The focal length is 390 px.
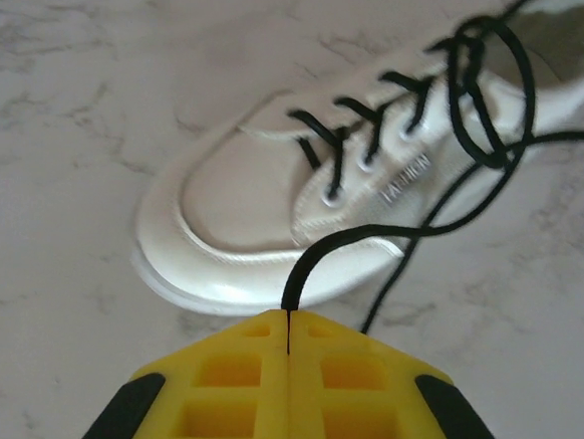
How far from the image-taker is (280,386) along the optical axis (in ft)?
0.20

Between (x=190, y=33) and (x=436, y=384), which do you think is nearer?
(x=436, y=384)

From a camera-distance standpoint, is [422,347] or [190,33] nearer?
[422,347]

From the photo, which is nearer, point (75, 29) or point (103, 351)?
point (103, 351)

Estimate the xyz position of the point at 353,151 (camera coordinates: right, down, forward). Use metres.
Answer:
(0.024, -0.026, 0.151)

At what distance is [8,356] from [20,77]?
140mm

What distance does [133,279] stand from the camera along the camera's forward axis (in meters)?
0.18

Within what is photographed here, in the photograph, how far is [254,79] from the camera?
8.77 inches

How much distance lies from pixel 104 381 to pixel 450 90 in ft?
0.59

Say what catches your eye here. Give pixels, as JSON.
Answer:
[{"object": "black laces", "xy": [473, 101]}]

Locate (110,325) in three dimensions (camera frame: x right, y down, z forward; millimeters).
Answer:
(-81, 48, 175)

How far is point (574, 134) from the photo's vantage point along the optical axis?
0.24 m

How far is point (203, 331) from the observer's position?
0.18 m

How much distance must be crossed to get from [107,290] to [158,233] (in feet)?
0.18

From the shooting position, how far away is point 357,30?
0.24 metres

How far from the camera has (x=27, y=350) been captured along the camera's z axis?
6.57 inches

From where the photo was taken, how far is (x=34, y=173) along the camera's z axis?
0.620 feet

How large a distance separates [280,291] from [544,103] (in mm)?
132
